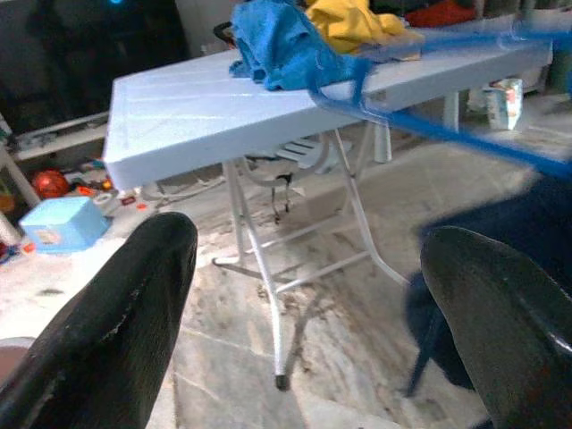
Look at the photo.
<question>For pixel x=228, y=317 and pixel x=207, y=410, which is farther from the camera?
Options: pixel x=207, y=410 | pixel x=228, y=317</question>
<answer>pixel x=228, y=317</answer>
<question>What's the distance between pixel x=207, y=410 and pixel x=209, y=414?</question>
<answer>1cm</answer>
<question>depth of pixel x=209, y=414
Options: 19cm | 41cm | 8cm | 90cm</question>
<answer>90cm</answer>
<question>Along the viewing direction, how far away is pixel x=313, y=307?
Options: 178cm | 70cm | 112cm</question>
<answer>112cm</answer>
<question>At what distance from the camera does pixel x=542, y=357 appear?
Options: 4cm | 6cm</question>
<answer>6cm</answer>
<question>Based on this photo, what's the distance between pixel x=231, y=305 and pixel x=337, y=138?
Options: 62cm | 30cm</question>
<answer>62cm</answer>
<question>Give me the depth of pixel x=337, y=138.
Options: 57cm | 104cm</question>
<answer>104cm</answer>
